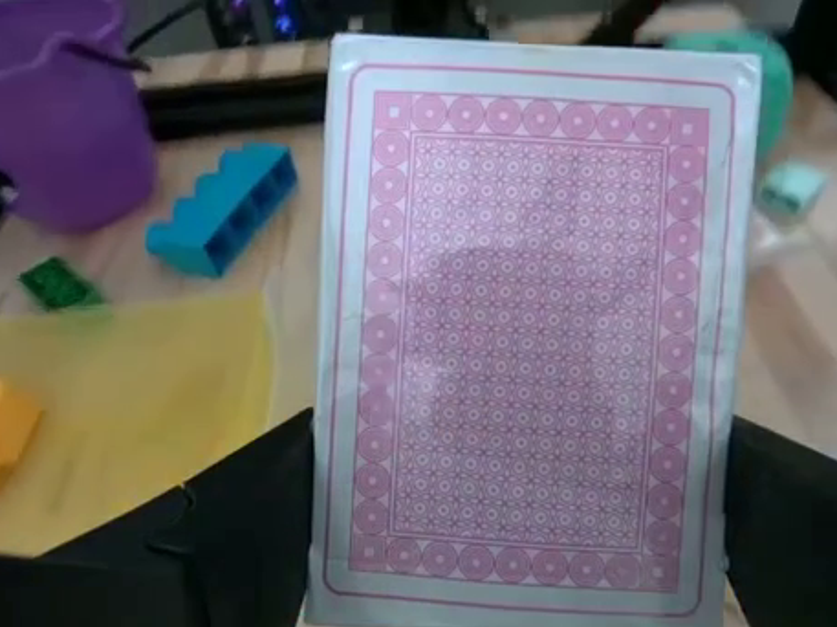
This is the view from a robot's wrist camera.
Input: Does the pink-backed card at pixel (539, 165) fail to be farther from the lens than the blue brick at pixel (233, 202)?
Output: yes
Input: Would the test x < width / 2 evaluate to true for the blue brick at pixel (233, 202)?
Output: yes
Input: In a left-right mirrored copy of the photo, which side of the blue brick at pixel (233, 202) is the pink-backed card at pixel (539, 165) on, left or right?
Output: left
